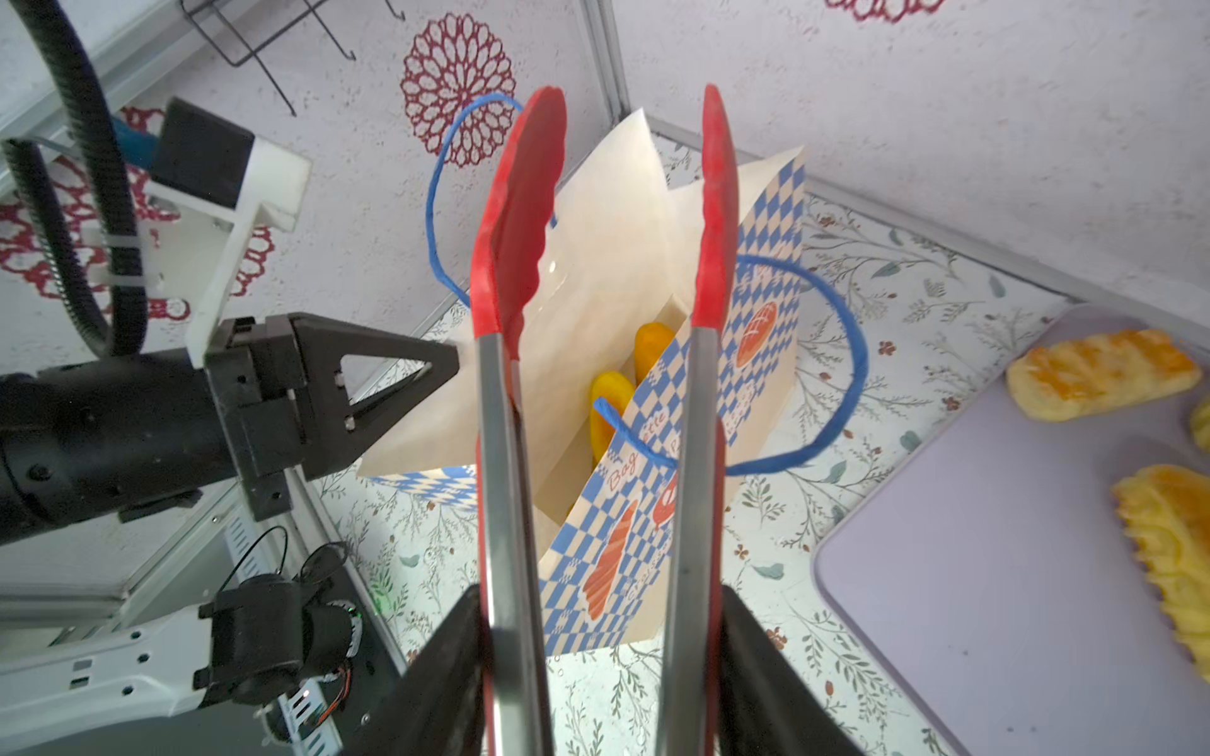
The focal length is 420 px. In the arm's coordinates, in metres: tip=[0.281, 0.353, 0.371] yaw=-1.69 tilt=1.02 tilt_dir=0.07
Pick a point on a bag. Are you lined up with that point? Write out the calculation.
Bag: pixel (619, 261)
Where the gripper would land if it went straight down: (708, 623)
Gap right in the picture ≈ -0.021 m
Gap up in the picture ≈ 0.225 m
Picture right, in the arm's axes = (cos(yaw), sin(yaw)) = (cos(-1.69), sin(-1.69)) = (-0.119, -0.993)
Picture up, in the arm's axes = (-sin(yaw), cos(yaw)) = (0.993, -0.119)
Move = gap right × picture right + gap up × picture up = -0.021 × (-0.119, -0.993) + 0.225 × (0.993, -0.119) = (0.226, -0.006) m
Goal = tip + move = (0.281, 0.353) + (0.226, -0.006) = (0.507, 0.347) m
Distance to move = √(0.226² + (-0.006)²) = 0.226 m
Lined up (within 0.02 m)? 0.226 ≥ 0.02, so no
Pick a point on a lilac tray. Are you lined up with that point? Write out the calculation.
Lilac tray: pixel (980, 576)
Where the gripper would land if it went straight down: (708, 623)
Gap right in the picture ≈ 0.223 m
Gap up in the picture ≈ 0.028 m
Picture right, in the arm's axes = (cos(yaw), sin(yaw)) = (cos(-1.69), sin(-1.69)) = (-0.119, -0.993)
Picture up, in the arm's axes = (-sin(yaw), cos(yaw)) = (0.993, -0.119)
Move = gap right × picture right + gap up × picture up = 0.223 × (-0.119, -0.993) + 0.028 × (0.993, -0.119) = (0.001, -0.225) m
Goal = tip + move = (0.281, 0.353) + (0.001, -0.225) = (0.282, 0.128) m
Distance to move = √(0.001² + (-0.225)²) = 0.225 m
Lined up (within 0.02 m)? 0.225 ≥ 0.02, so no
